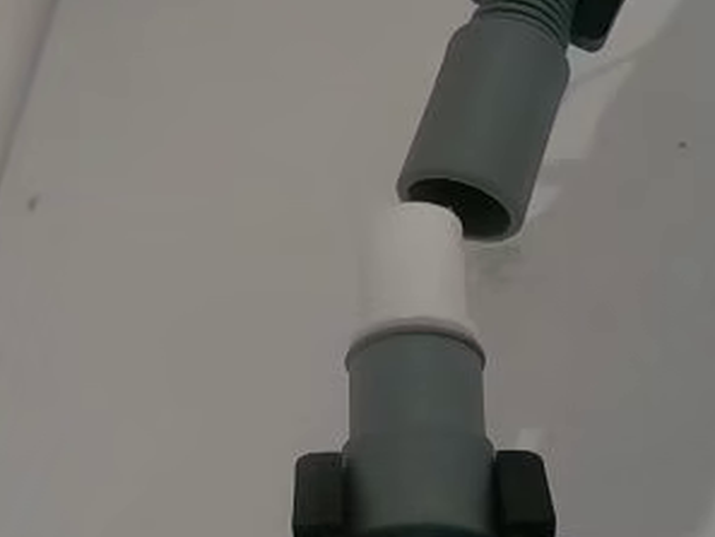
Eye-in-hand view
In this image, the depth of pixel (37, 364) is roughly 43 centimeters.
Pixel (513, 429) is at a depth of 31 centimeters.
Straight-line distance, pixel (37, 364) to pixel (193, 273): 8 centimeters.
